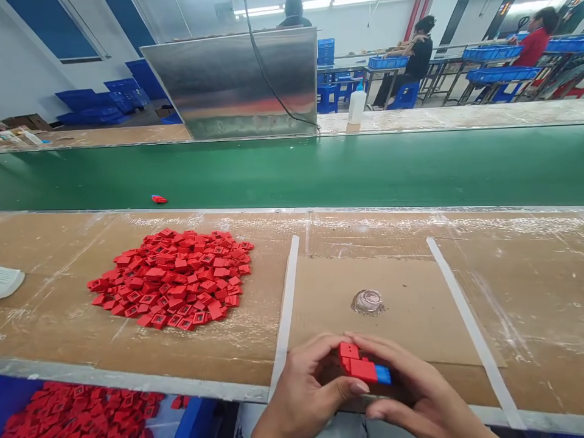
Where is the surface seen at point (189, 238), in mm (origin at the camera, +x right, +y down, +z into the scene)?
(-208, 52, 395)

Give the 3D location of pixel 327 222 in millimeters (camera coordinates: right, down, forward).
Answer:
(82, 12, 450)

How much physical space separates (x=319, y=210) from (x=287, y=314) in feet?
1.001

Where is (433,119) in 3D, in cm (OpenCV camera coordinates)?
(67.5, -62.8, 93.6)

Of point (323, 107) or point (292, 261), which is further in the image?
point (323, 107)

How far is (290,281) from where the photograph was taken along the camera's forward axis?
0.343 m

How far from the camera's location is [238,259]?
1.217 ft

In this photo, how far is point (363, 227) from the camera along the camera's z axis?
1.416 ft

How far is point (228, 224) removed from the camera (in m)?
0.478

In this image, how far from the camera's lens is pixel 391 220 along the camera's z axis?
1.454 feet

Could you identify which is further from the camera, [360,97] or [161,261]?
[360,97]

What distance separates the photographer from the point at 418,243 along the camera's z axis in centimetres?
38.9

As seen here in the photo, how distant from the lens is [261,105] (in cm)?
93.4

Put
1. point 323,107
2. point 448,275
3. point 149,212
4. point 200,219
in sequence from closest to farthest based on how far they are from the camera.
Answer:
1. point 448,275
2. point 200,219
3. point 149,212
4. point 323,107

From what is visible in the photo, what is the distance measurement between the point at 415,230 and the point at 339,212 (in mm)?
170

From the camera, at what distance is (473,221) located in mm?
426

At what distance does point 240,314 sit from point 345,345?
17.4 centimetres

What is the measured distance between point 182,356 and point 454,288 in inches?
17.43

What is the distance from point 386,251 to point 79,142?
170.8 centimetres

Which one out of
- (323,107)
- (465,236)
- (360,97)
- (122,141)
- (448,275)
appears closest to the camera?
(448,275)

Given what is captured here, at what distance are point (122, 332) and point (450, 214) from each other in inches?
27.88

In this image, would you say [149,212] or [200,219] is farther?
[149,212]

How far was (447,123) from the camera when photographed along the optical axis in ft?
2.904
